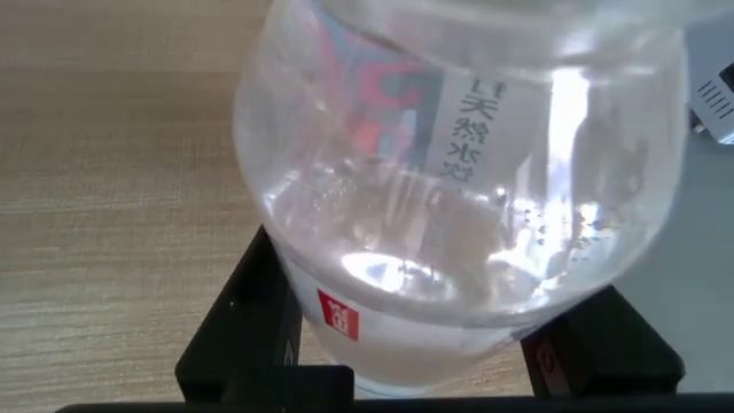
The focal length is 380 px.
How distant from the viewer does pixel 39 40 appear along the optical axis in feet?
0.80

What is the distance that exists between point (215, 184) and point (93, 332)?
0.09 metres

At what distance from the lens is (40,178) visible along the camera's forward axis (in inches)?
7.86

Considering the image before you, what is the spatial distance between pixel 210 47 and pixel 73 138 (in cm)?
10.9

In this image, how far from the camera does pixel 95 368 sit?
164 mm

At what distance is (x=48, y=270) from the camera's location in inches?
7.04

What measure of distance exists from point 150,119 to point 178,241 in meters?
0.09

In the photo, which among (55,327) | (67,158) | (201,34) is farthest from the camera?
(201,34)

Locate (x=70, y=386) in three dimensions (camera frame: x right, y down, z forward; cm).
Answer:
(-12.7, 7.7, 15.9)

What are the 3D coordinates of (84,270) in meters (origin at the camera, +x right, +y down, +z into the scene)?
(-0.139, 0.031, 0.182)

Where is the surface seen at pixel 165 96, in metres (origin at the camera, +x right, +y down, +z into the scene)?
(-0.129, -0.072, 0.239)

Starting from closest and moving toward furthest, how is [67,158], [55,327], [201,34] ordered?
1. [55,327]
2. [67,158]
3. [201,34]

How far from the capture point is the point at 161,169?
214mm

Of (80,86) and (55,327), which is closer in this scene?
(55,327)

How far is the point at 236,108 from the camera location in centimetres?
24.4

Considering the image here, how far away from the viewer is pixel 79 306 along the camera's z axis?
0.571ft

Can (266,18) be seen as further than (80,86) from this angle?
Yes

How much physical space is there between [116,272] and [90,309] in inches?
0.77

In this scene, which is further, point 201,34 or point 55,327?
point 201,34

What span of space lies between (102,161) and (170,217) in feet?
0.18

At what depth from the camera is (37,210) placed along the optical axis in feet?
0.63

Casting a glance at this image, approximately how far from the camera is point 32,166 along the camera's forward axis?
20.2 cm

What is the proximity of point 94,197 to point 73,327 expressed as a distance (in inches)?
2.71
